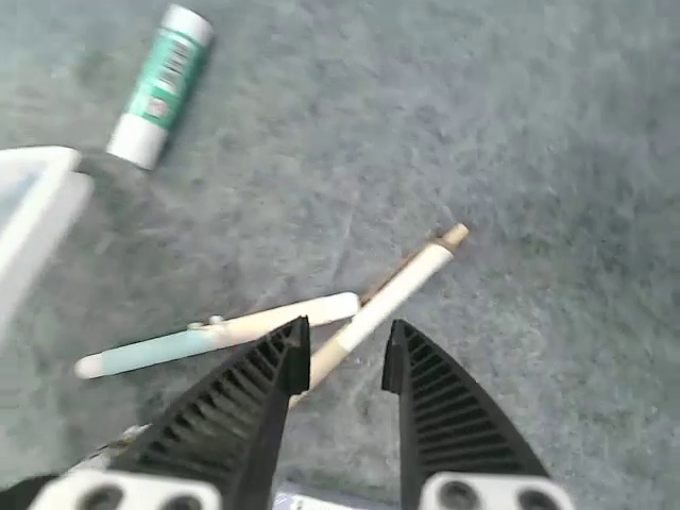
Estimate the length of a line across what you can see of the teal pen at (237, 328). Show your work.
Physical size: about 14.9 cm
Edge pixels: (75, 368), (358, 300)
Size in the image = sqrt((358 - 75)^2 + (368 - 300)^2) = 291 px
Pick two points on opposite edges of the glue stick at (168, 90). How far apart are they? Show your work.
Physical size: about 2.6 cm
Edge pixels: (139, 77), (186, 98)
Size in the image = sqrt((186 - 139)^2 + (98 - 77)^2) = 51 px
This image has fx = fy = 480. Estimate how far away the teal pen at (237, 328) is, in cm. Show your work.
Depth = focal length * physical size / size in the image = 480 * 14.9 / 291 = 24.6 cm
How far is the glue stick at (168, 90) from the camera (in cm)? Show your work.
Depth = focal length * physical size / size in the image = 480 * 2.6 / 51 = 24.5 cm
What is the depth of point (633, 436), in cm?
20.4
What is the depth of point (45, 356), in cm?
25.1
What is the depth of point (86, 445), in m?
0.244
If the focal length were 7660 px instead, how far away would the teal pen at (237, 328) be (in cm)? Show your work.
Depth = focal length * physical size / size in the image = 7660 * 14.9 / 291 = 392.2 cm
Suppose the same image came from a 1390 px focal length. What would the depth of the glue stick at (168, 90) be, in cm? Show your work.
Depth = focal length * physical size / size in the image = 1390 * 2.6 / 51 = 70.9 cm
